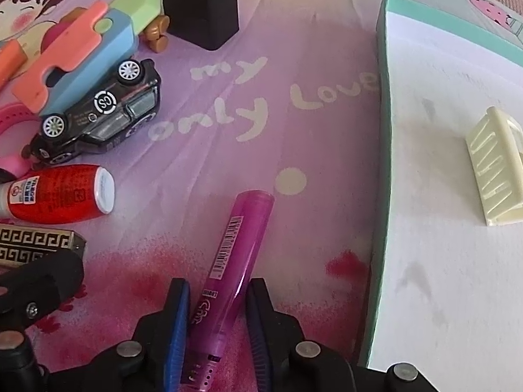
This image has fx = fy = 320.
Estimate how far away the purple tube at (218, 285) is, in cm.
11.7
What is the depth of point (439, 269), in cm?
11.6
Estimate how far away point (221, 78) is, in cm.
17.0
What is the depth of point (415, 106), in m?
0.147
